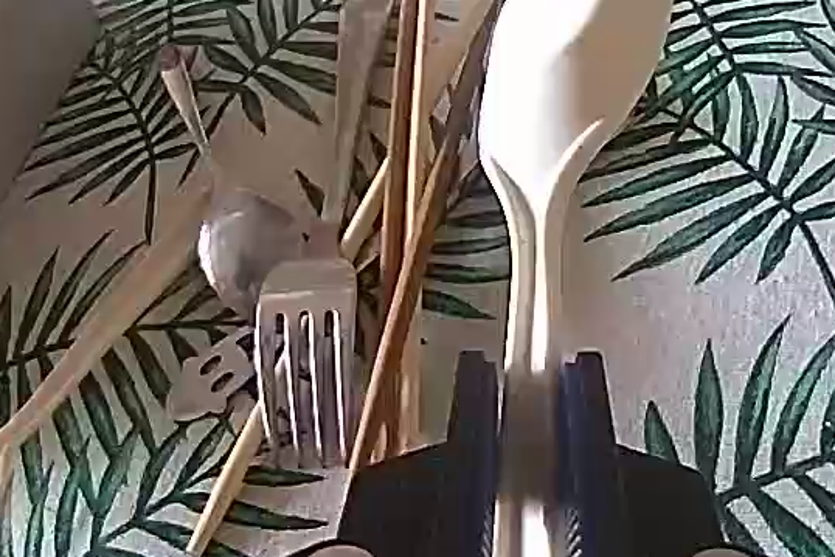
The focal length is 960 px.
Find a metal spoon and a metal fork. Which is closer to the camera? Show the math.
Metal spoon: at (244, 233), depth ≈ 26.0 cm
Metal fork: at (314, 297), depth ≈ 23.5 cm
Comparison: 23.5 < 26.0
Answer: metal fork
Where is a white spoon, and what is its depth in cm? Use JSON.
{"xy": [590, 31], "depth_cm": 14.2}
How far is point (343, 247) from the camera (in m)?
0.257
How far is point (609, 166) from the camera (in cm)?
27.0
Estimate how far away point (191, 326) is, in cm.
25.6
